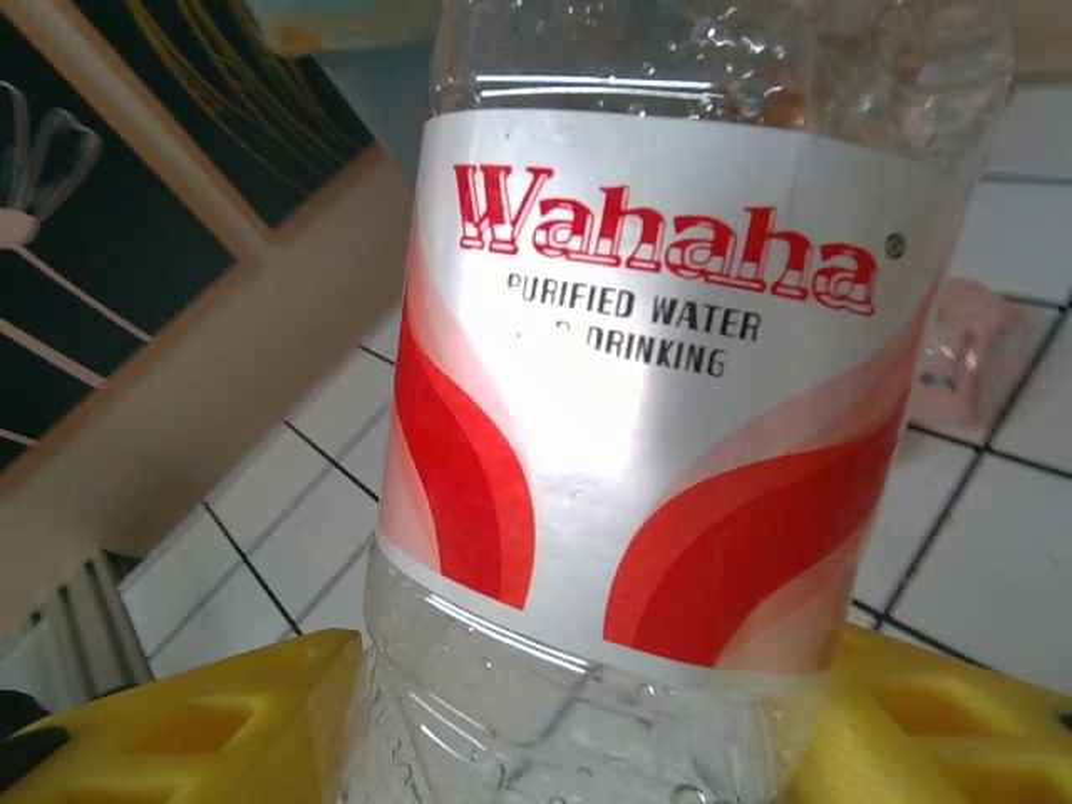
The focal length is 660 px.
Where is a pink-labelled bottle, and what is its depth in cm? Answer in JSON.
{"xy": [687, 216], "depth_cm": 5.6}
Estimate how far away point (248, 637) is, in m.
0.462
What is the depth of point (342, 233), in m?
0.683
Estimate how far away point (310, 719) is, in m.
0.071
